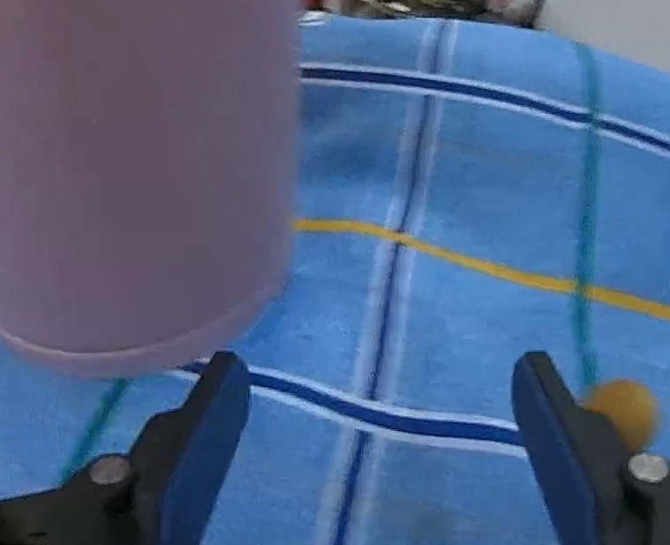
Less than 10 centimeters between the lens and point (265, 248)? Reply YES or NO.
NO
Less than 20 centimeters between the lens and point (135, 34)? Reply YES or NO.
YES
Less than 42 centimeters between the lens and point (260, 270)? Reply YES or NO.
YES
Less than 7.7 centimeters between the lens and point (166, 111)? Reply YES or NO.
NO
Less than 4 centimeters between the lens and point (139, 500)? Reply YES or NO.
NO
Less than 13 centimeters between the lens and point (492, 389)? Reply YES or NO.
NO
